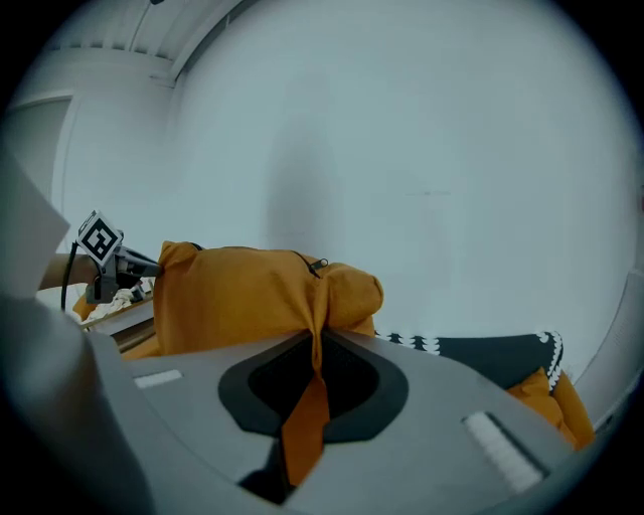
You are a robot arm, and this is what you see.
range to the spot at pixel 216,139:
53.7 centimeters
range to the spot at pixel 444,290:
30.5 centimeters
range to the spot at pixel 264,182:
47.1 centimeters
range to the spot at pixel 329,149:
35.1 centimeters
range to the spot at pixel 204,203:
68.1 centimeters
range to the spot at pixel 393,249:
34.6 centimeters
